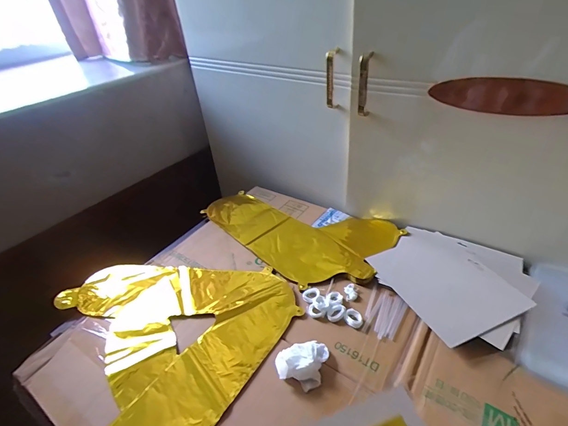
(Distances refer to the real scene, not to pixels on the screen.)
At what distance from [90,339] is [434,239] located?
2.023ft

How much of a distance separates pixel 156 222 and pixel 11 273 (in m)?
0.418

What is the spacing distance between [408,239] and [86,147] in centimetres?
89.2

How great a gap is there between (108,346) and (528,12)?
922 mm

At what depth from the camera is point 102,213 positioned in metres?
0.977

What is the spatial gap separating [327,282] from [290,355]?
0.156 metres

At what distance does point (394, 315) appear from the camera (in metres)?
0.496

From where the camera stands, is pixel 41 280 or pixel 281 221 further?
pixel 41 280

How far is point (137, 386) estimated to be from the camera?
17.12 inches

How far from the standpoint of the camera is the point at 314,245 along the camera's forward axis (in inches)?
24.82

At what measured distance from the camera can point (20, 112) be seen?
2.244 feet

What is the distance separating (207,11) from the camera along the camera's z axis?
947 millimetres

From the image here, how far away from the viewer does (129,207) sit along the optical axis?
3.449 ft

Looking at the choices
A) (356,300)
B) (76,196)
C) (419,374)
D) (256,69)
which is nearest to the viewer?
(419,374)

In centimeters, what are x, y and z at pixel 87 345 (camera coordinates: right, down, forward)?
(-31.0, 20.9, 51.1)

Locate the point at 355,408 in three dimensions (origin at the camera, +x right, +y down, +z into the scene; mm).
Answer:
(86, 236, 391)

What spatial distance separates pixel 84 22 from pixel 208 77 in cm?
86.2

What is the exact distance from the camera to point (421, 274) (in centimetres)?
53.7

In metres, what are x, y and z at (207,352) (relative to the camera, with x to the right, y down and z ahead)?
(-0.111, 0.202, 0.470)

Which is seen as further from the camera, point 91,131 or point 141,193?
point 141,193

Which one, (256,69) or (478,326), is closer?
(478,326)

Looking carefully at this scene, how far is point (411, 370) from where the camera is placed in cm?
42.9

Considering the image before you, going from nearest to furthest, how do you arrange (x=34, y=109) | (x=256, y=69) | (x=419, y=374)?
(x=419, y=374)
(x=34, y=109)
(x=256, y=69)
